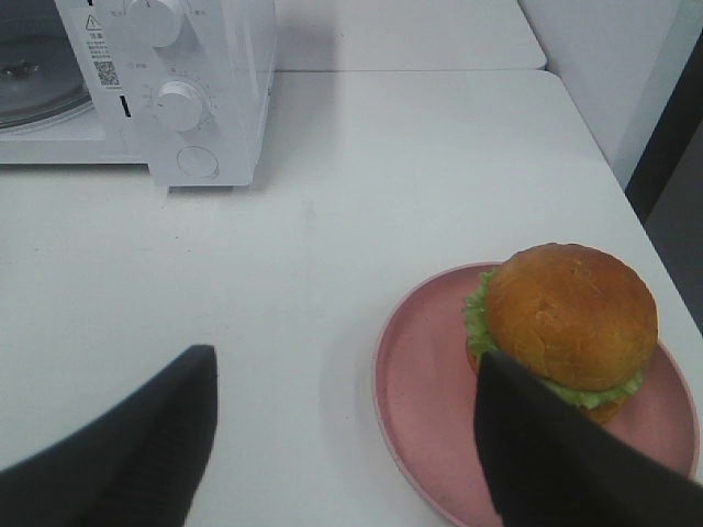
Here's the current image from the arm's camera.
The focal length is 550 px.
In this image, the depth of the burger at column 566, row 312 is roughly 0.302 meters.
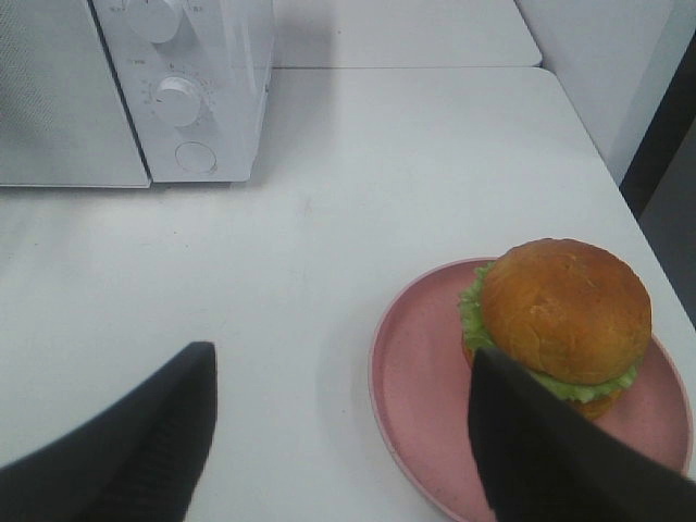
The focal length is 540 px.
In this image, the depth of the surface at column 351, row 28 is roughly 0.718 meters.
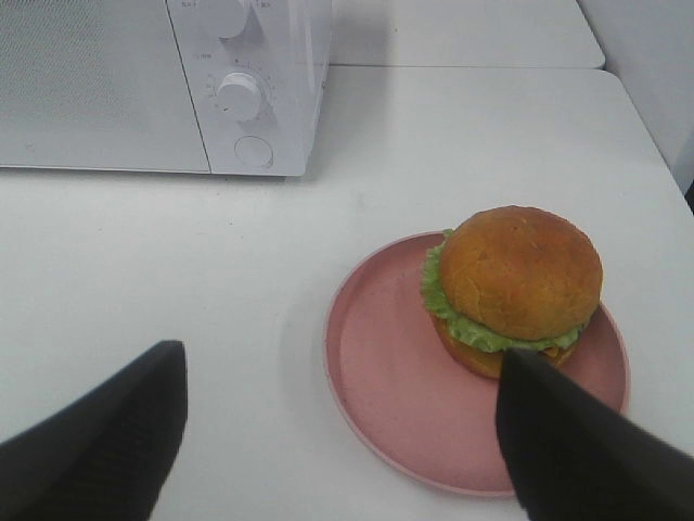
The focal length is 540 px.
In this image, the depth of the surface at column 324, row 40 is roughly 0.606 meters.
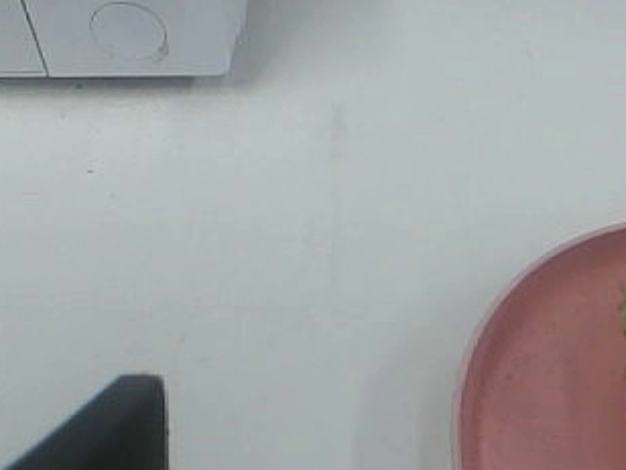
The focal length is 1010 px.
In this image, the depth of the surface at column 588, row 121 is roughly 0.467 meters.
